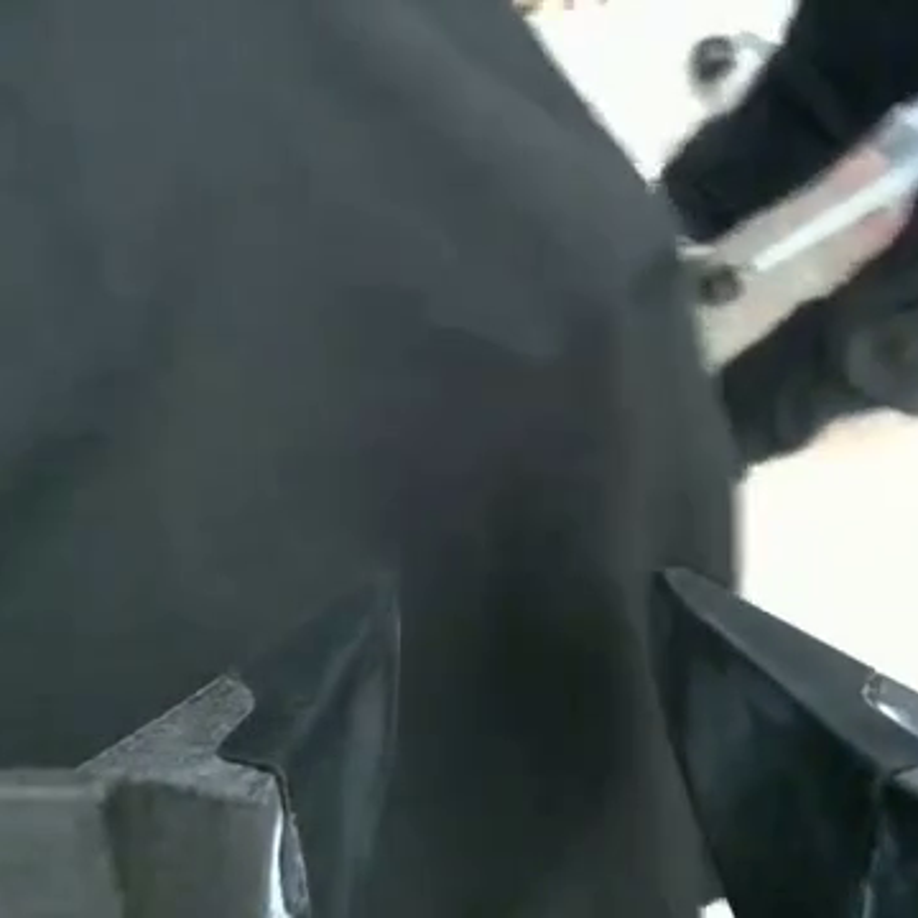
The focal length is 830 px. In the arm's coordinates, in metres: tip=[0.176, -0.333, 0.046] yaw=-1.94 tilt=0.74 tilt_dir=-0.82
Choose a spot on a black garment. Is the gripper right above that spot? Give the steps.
Black garment: pixel (161, 302)
Going straight down, the gripper lands at: (423, 639)
Offset right in the image ≈ -0.049 m
Offset up in the image ≈ 0.055 m
Image right, in the arm's axes = (cos(yaw), sin(yaw)) = (cos(-1.94), sin(-1.94)) = (-0.361, -0.933)
Image up, in the arm's axes = (-sin(yaw), cos(yaw)) = (0.933, -0.361)
Move = offset right × image right + offset up × image up = -0.049 × (-0.361, -0.933) + 0.055 × (0.933, -0.361) = (0.069, 0.026) m
Target = tip + move = (0.176, -0.333) + (0.069, 0.026) = (0.245, -0.307) m
Distance to move = √(0.069² + 0.026²) = 0.074 m
Lined up (within 0.02 m)? 0.074 ≥ 0.02, so no
